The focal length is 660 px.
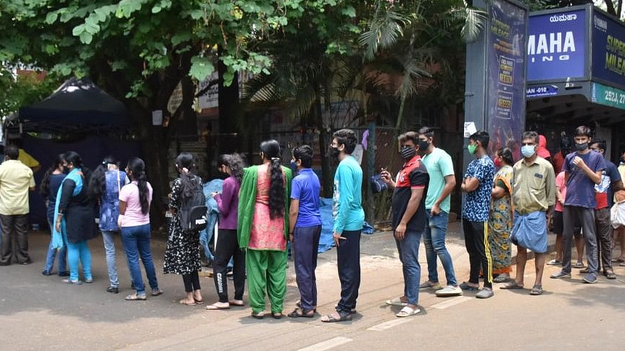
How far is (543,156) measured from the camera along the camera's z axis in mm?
10791

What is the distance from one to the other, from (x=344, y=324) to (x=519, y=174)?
9.85 feet

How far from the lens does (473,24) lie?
10.6 metres

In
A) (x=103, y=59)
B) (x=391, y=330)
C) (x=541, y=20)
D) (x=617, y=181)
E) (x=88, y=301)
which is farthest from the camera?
(x=541, y=20)

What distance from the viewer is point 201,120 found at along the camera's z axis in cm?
2087

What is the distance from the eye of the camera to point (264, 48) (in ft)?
39.7

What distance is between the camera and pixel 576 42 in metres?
12.4

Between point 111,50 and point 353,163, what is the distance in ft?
14.2

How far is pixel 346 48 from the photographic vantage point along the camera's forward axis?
34.0 ft

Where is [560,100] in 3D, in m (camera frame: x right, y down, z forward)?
(5.30, -1.60, 14.39)

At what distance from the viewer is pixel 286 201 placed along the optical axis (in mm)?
6632

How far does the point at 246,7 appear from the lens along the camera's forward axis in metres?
8.00

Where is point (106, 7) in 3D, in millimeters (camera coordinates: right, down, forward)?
(-2387, -1947, 7533)

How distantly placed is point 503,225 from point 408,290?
1798 mm

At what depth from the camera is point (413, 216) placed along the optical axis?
6.63 m

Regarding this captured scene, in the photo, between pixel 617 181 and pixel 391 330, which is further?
pixel 617 181

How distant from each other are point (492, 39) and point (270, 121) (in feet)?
26.4

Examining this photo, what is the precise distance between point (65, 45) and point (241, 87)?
5728 millimetres

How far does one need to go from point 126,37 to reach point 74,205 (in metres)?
2.43

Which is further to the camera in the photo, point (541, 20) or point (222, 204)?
point (541, 20)

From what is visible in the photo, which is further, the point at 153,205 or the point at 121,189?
the point at 153,205

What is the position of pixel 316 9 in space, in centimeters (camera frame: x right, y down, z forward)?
(6, -245, 975)

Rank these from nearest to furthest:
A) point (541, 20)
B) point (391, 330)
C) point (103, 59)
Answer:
point (391, 330)
point (103, 59)
point (541, 20)
